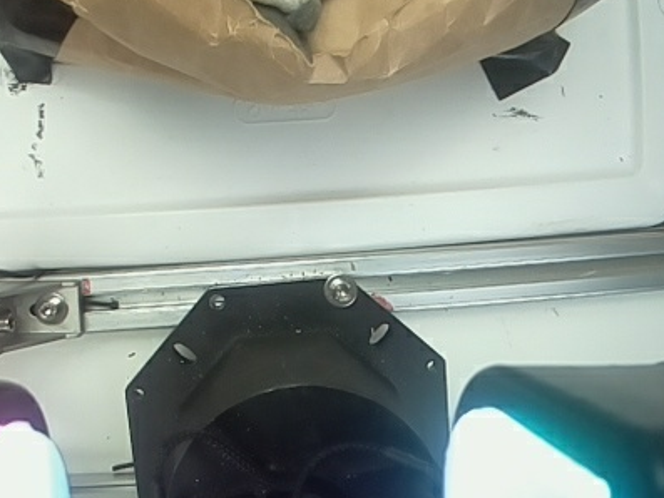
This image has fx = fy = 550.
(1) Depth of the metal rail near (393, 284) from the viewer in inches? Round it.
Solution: about 11 inches
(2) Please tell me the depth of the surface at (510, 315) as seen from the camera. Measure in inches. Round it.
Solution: about 12 inches
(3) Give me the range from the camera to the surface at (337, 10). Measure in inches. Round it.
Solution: about 10 inches
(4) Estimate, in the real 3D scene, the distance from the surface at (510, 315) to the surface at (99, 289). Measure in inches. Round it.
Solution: about 8 inches
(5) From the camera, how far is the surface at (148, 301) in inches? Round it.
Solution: about 11 inches
